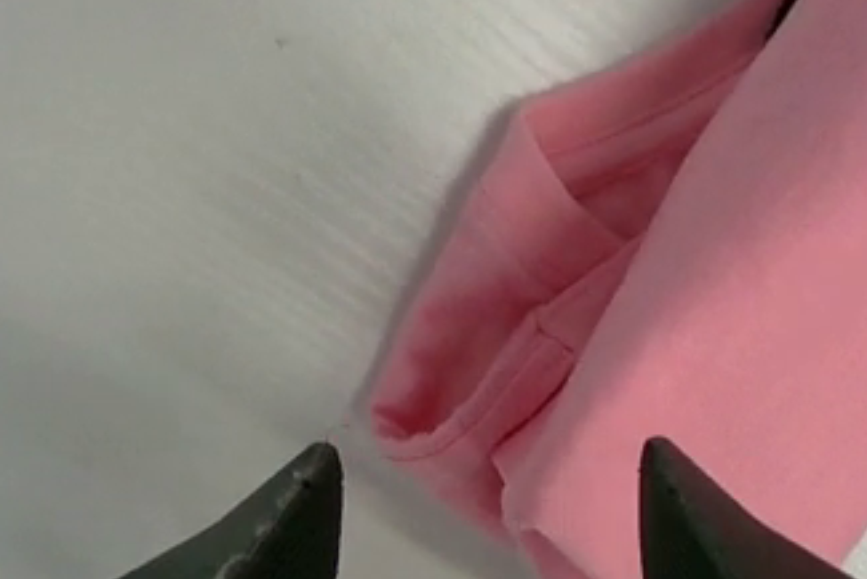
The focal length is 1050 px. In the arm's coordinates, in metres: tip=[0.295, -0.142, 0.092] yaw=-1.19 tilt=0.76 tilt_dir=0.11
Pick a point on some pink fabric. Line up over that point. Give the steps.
Pink fabric: at (740, 249)
Going straight down, the gripper lands at: (392, 361)
Offset right in the image ≈ 0.058 m
Offset up in the image ≈ 0.027 m
Image right, in the arm's axes = (cos(yaw), sin(yaw)) = (cos(-1.19), sin(-1.19)) = (0.372, -0.928)
Image up, in the arm's axes = (-sin(yaw), cos(yaw)) = (0.928, 0.372)
Move = offset right * image right + offset up * image up = 0.058 * (0.372, -0.928) + 0.027 * (0.928, 0.372) = (0.047, -0.044) m
Target = tip + move = (0.295, -0.142) + (0.047, -0.044) = (0.342, -0.186) m
Length of the move = sqrt(0.047^2 + (-0.044)^2) = 0.064 m
Lined up before the move (within 0.02 m)? 0.064 >= 0.02, so no
